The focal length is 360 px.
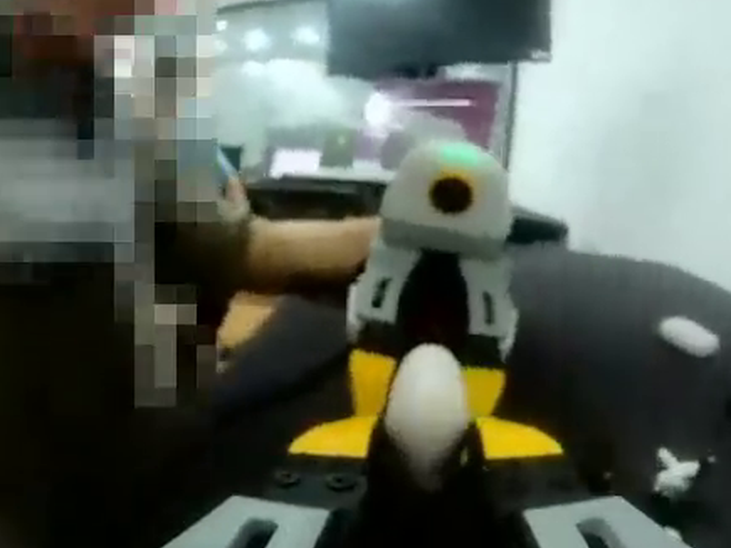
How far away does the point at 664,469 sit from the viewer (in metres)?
0.10

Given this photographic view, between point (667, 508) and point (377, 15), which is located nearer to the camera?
point (667, 508)

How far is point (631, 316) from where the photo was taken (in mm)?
298

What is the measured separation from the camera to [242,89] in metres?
2.56

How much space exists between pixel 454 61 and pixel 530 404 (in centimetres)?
74.6

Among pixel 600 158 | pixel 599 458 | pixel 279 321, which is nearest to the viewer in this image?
pixel 599 458

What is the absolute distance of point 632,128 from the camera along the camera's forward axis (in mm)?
721

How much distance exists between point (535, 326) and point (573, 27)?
4.571ft

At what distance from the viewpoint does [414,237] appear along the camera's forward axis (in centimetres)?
21.5

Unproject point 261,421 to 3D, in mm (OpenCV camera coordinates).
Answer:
(-53, 71, 157)

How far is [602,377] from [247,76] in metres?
3.11

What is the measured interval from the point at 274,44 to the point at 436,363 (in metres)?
3.11

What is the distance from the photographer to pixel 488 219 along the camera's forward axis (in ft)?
0.62

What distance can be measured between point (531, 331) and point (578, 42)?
4.376 ft

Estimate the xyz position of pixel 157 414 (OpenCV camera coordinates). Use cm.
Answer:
(-10.9, 7.1, 14.8)

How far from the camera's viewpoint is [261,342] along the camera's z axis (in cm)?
23.8

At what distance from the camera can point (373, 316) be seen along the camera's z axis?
0.598ft

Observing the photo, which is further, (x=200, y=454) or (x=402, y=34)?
(x=402, y=34)

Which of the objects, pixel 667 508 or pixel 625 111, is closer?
pixel 667 508

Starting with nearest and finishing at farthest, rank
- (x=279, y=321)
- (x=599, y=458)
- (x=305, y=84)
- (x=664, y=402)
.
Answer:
(x=599, y=458)
(x=664, y=402)
(x=279, y=321)
(x=305, y=84)

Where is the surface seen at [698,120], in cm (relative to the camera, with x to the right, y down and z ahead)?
(68.7, -32.6, 44.7)

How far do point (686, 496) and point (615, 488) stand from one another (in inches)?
1.33

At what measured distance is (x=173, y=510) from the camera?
0.318 ft
